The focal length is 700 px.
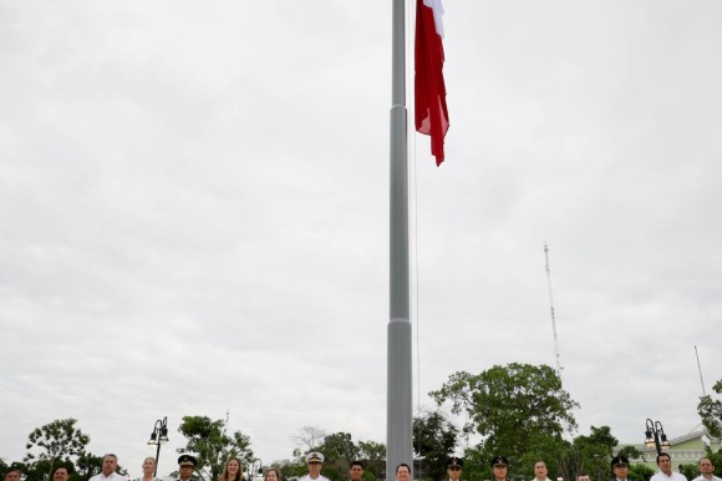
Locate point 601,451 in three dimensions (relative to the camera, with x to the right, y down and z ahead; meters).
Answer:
(13.32, 11.59, 37.64)

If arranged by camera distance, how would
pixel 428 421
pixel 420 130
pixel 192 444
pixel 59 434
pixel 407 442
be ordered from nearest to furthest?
pixel 407 442, pixel 420 130, pixel 192 444, pixel 59 434, pixel 428 421

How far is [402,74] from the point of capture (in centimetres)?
1484

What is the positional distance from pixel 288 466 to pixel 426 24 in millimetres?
43670

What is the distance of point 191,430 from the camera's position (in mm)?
31915

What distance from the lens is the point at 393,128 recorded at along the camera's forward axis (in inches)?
566

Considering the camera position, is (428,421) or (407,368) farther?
(428,421)

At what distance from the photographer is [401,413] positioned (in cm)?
1243

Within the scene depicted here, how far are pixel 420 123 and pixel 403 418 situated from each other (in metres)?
6.27

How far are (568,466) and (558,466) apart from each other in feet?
3.46

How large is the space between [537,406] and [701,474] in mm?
34617

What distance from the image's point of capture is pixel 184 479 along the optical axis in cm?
1051

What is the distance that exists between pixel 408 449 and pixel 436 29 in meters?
9.16

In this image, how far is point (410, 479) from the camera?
33.6 ft

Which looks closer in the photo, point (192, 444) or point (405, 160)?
point (405, 160)

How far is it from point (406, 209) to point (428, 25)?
14.9 ft

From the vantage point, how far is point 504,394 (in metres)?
43.9

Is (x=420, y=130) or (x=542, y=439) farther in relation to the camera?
(x=542, y=439)

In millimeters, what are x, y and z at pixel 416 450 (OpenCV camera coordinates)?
(4281, 15805, 52417)

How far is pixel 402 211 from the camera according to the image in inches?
539

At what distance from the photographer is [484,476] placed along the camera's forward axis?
38.9 m

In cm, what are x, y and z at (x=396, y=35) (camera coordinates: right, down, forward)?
(80, -446, 1510)

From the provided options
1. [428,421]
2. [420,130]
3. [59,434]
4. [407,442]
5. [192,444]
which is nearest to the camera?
[407,442]
